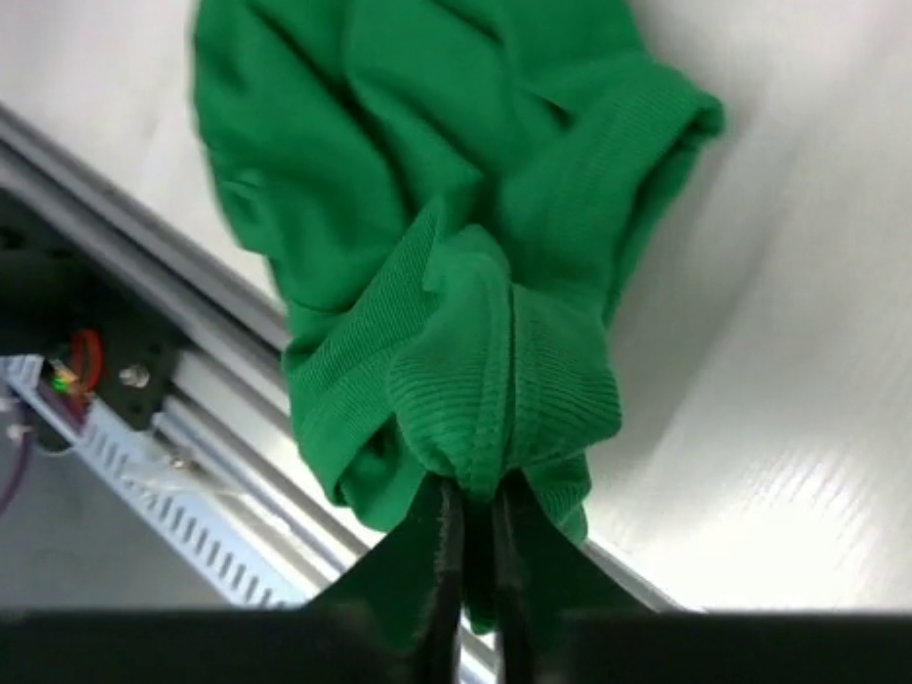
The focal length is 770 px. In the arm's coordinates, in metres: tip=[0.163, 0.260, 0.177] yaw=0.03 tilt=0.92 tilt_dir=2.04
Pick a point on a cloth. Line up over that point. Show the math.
Cloth: at (452, 143)
Where the gripper would land: (699, 398)
Error right in the image ≈ -0.096 m
Error up in the image ≈ 0.105 m
Image right, in the arm's axes = (cos(yaw), sin(yaw)) = (cos(0.03), sin(0.03)) = (1.000, 0.030)
Image up, in the arm's axes = (-sin(yaw), cos(yaw)) = (-0.030, 1.000)
Move = error right · image right + error up · image up = -0.096 · (1.000, 0.030) + 0.105 · (-0.030, 1.000) = (-0.099, 0.102) m
Goal = tip + move = (0.163, 0.260) + (-0.099, 0.102) = (0.064, 0.362) m
Distance to move = √((-0.099)² + 0.102²) = 0.142 m
Already lined up (within 0.02 m)? 0.142 ≥ 0.02, so no
